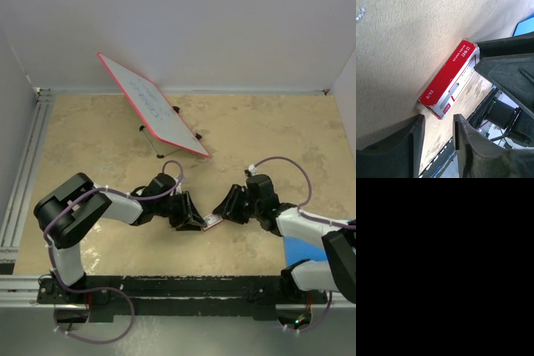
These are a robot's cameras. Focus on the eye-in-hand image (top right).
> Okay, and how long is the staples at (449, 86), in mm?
70 mm
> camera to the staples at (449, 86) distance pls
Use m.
0.134 m
